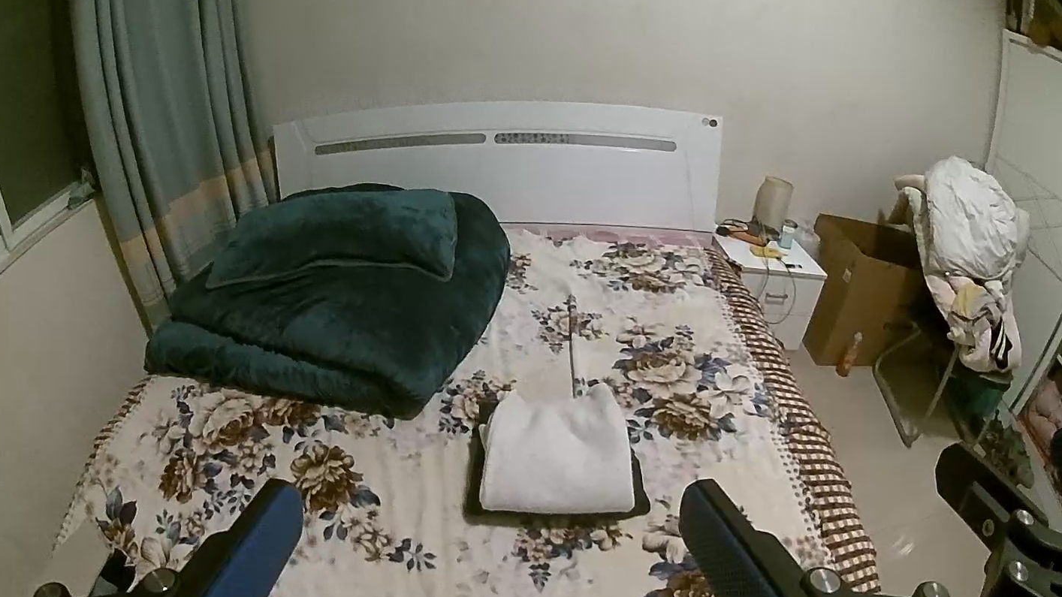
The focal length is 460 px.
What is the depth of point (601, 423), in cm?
76.9
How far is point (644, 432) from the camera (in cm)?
87.3
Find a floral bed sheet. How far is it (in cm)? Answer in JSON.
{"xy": [411, 589], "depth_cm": 64.0}
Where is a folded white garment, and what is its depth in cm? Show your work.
Location: (557, 458)
Endpoints: (483, 461), (631, 449)
Apparent size = sqrt((631 - 483)**2 + (461 - 449)**2) = 148 px
Actual size ~ 24.4 cm
Depth = focal length * actual size / apparent size = 460 * 24.4 / 148 = 75.8 cm
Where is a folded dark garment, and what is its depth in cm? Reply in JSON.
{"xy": [640, 499], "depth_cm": 73.9}
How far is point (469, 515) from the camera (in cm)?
75.0
